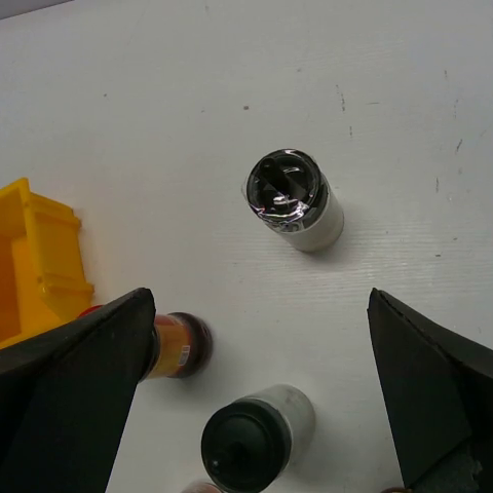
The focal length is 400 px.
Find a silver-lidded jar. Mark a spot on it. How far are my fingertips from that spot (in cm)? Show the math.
Where the fingertips would meet: at (260, 297), depth ≈ 14.9 cm
Silver-lidded jar: at (290, 195), depth ≈ 30.9 cm
Ahead = object depth − fingertip depth = 30.9 − 14.9 = 16.0 cm
Right of the fingertips ≈ 1.6 cm
Down from the fingertips ≈ -6.0 cm
Distance = √(ahead² + right² + down²) = √(16.0² + 1.6² + (-6.0)²) = 17.2 cm
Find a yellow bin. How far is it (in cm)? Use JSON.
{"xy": [21, 287], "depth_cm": 50.6}
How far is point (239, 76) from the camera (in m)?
0.476
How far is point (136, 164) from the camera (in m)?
0.495
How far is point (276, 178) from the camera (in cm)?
31.3
